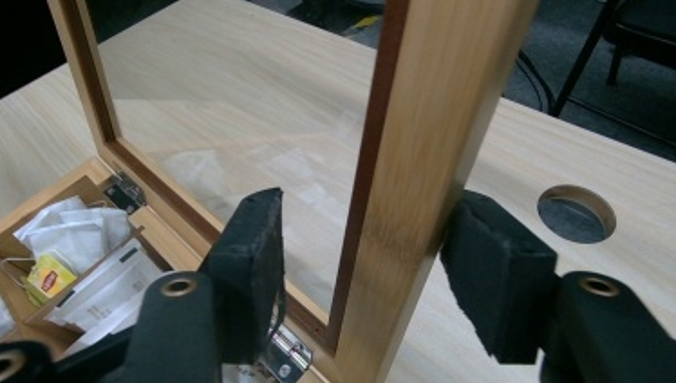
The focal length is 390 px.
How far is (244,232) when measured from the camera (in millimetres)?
80

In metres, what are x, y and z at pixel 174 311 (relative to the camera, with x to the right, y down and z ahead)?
(-0.026, 0.019, 0.061)

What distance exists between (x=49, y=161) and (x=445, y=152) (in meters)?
0.420

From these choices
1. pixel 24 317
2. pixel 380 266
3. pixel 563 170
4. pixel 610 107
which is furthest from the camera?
pixel 610 107

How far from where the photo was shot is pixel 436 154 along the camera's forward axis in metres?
0.069

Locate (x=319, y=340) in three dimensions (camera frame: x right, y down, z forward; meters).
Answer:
(-0.008, 0.059, 0.154)

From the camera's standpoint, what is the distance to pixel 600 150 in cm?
31.4

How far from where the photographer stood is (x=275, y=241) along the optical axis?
8.9 centimetres

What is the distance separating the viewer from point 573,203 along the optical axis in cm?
29.2

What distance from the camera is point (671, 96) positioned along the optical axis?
1.187 m

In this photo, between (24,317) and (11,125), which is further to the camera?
(11,125)

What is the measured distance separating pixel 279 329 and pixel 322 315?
1.04 inches

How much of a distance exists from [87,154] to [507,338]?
0.403 metres

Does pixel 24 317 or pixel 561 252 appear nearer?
pixel 24 317

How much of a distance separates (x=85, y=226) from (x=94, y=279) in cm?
3.6

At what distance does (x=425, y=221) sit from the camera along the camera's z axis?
3.02 inches

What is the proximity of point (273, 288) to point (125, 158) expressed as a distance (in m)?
0.184

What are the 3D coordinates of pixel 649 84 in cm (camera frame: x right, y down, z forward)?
(96.0, -33.2, 122.5)

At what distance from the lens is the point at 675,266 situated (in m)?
0.252

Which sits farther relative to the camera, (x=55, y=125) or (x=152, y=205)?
(x=55, y=125)

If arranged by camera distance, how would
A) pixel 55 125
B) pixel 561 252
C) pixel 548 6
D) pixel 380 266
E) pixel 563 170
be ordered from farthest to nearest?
pixel 548 6 → pixel 55 125 → pixel 563 170 → pixel 561 252 → pixel 380 266

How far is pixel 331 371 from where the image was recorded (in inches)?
6.11

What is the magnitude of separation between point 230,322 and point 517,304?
0.053 meters
